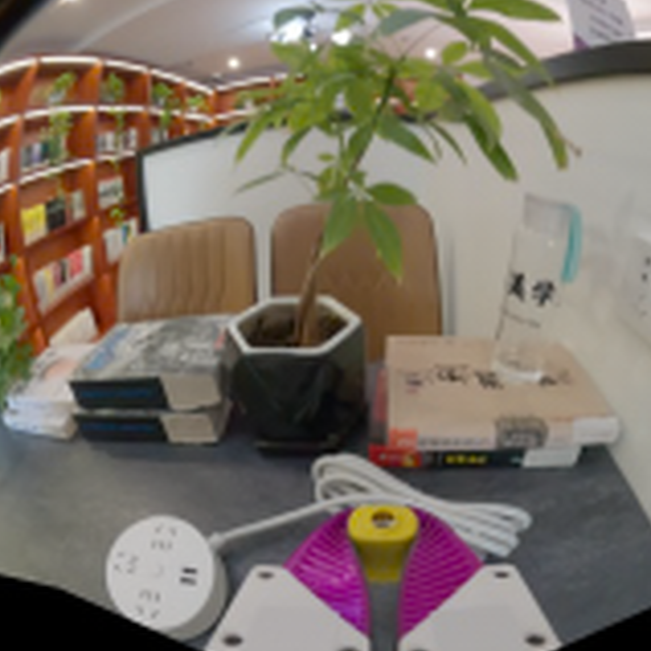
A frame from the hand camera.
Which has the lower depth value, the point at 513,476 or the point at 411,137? The point at 411,137.
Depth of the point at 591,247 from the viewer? Approximately 321 mm.
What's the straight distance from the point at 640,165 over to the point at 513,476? Approximately 334 mm.
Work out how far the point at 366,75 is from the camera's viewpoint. Approximately 240 mm.
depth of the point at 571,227 Approximately 242 mm.
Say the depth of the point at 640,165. Approximately 210 mm.
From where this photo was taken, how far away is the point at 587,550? Approximately 185 mm.
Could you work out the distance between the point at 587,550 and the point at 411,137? Approximately 348 mm.
